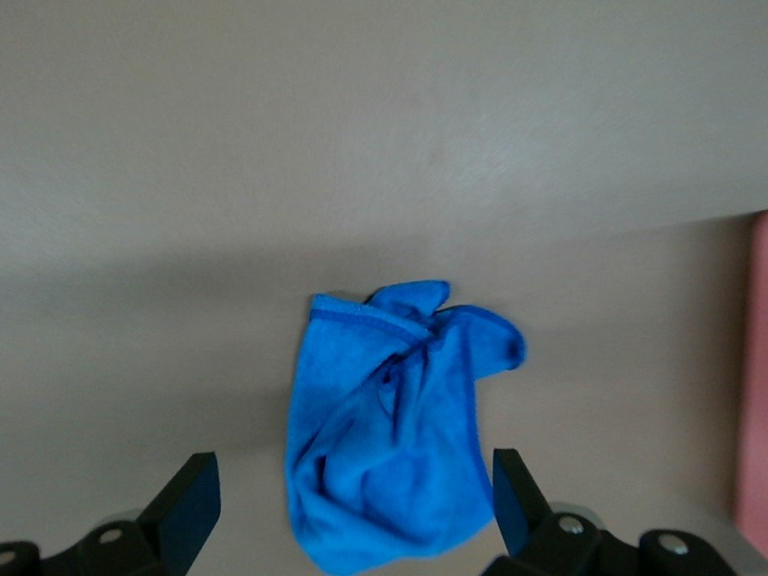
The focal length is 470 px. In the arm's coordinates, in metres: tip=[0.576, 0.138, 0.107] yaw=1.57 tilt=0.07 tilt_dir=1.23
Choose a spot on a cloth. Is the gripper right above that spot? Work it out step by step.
Cloth: at (388, 480)
Spot straight below the gripper: (354, 376)
Gap right in the image ≈ 0.017 m
Gap up in the image ≈ -0.058 m
Image right, in the arm's axes = (cos(yaw), sin(yaw)) = (cos(1.57), sin(1.57)) = (0.001, 1.000)
Image up, in the arm's axes = (-sin(yaw), cos(yaw)) = (-1.000, 0.001)
Move = gap right × image right + gap up × image up = 0.017 × (0.001, 1.000) + (-0.058) × (-1.000, 0.001) = (0.058, 0.017) m
New position = tip + move = (0.576, 0.138) + (0.058, 0.017) = (0.634, 0.155) m
Distance to move = √(0.058² + 0.017²) = 0.060 m
Lined up (within 0.02 m)? 0.060 ≥ 0.02, so no
